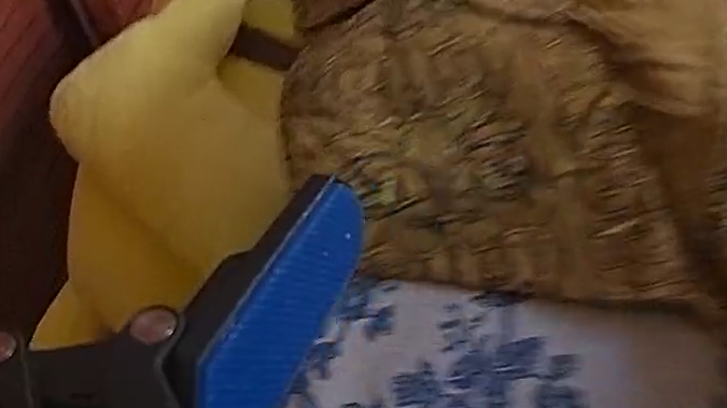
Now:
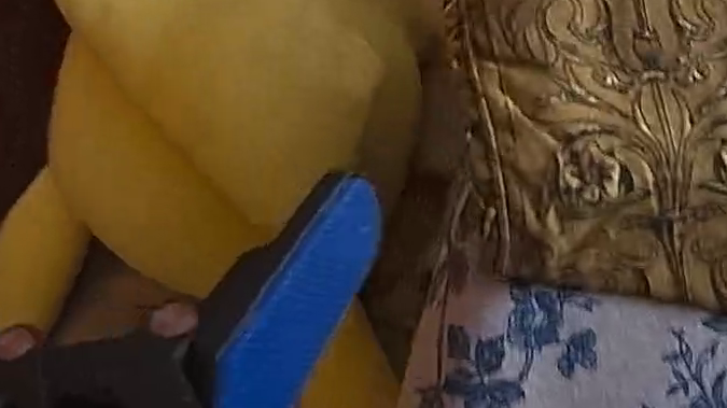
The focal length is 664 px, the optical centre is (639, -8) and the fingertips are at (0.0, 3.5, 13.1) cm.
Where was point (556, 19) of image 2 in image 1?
[346, 83]
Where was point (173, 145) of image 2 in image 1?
[156, 239]
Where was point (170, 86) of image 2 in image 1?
[147, 193]
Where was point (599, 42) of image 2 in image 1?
[379, 95]
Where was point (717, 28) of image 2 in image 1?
[471, 76]
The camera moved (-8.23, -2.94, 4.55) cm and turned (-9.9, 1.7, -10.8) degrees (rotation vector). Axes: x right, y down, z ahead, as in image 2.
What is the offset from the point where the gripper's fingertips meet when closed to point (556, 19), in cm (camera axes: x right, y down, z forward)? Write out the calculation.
Same point in image 1: (346, 83)
Lens distortion: too large to triangulate
Depth ≈ 14.9 cm
Right of the camera = (x - centre x) × depth / focal length = (556 - 639) × 14.9 / 664 = -1.9 cm
Down from the camera = (y - centre y) × depth / focal length = (19 - (-8)) × 14.9 / 664 = 0.6 cm
From the fingertips = (right, down, depth) - fingertips = (-1.9, 0.6, 14.9) - (0.0, 3.5, 13.1) = (-1.9, -2.9, 1.8) cm
Between the fingers? no
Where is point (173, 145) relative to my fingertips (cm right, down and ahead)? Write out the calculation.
Same point in image 1: (156, 239)
Lens distortion: too large to triangulate
Depth ≈ 21.7 cm
Right of the camera ≈ -19.1 cm
Down from the camera ≈ 6.3 cm
From the fingertips = (right, down, depth) - fingertips = (-19.1, 6.3, 21.7) - (0.0, 3.5, 13.1) = (-19.1, 2.8, 8.6) cm
Between the fingers? no
